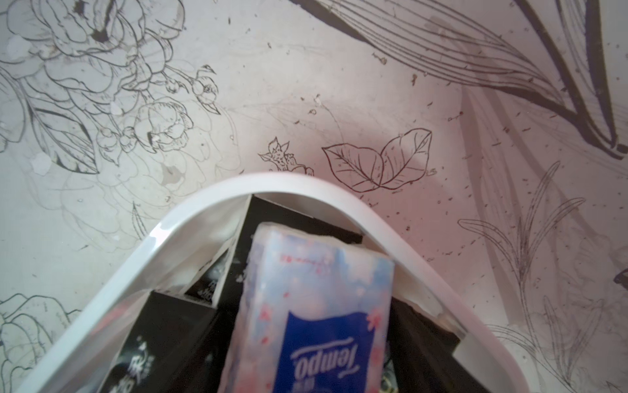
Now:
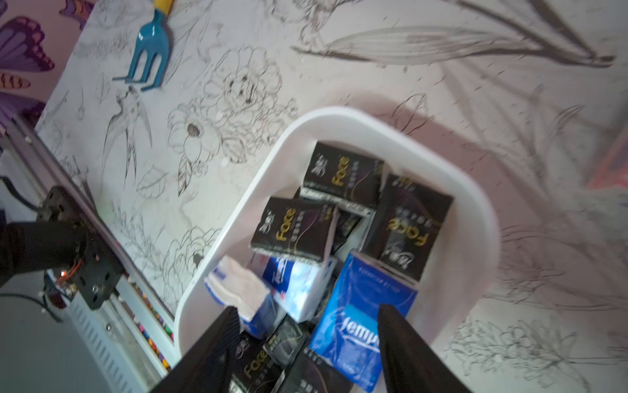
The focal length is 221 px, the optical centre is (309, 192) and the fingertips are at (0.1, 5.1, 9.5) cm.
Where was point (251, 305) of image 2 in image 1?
out of view
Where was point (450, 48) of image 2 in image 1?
[481, 68]
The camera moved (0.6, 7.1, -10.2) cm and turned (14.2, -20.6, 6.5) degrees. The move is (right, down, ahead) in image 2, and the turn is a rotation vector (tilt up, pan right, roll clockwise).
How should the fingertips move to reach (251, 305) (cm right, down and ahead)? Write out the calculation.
In image 1: out of view, so can't triangulate
Estimated depth ≈ 17.2 cm
Right of the camera ≈ -4.5 cm
Down from the camera ≈ 8.1 cm
Offset = (right, down, depth) - fingertips = (-4.5, 8.1, 17.2) - (0.1, 5.1, 9.5) = (-4.6, 3.0, 7.7) cm
Between the fingers? no
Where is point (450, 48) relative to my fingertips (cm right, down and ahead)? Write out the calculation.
In image 1: (481, 68)
Lens distortion: small
Without the rotation = (481, 68) rotated by (-14.2, 20.6, -6.5) degrees = (601, 69)
Disparity in x = 601 - 450 = 151 px
Pixels from centre = 601 - 309 = 292 px
Depth = (focal length × move right - pixels from centre × move ahead) / disparity = (221 × 0.6 - 292 × (-10.2)) / 151 = (132.6 - (-2978.4)) / 151 = 3111 / 151 = 20.6 cm
Right of the camera ≈ 13.3 cm
Down from the camera ≈ -12.5 cm
Offset = (right, down, depth) - fingertips = (13.3, -12.5, 20.6) - (0.1, 5.1, 9.5) = (13.2, -17.6, 11.1) cm
Between the fingers? no
